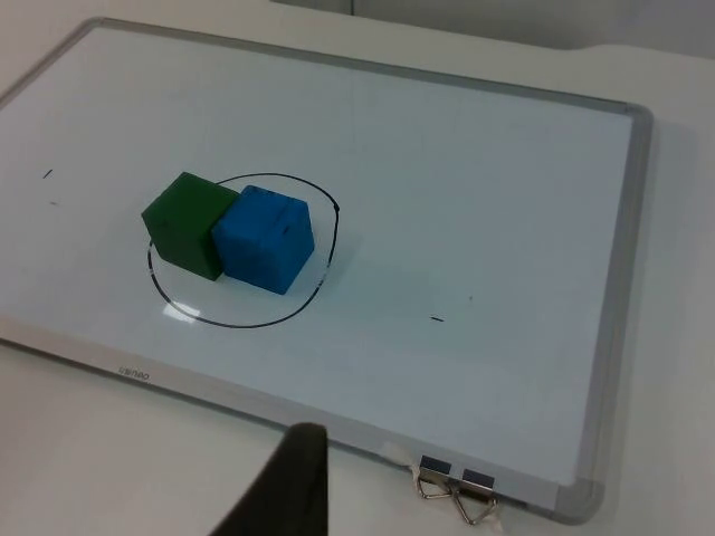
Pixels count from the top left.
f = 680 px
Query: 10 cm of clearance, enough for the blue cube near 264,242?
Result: Yes.
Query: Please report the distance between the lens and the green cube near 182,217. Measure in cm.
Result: 47.7
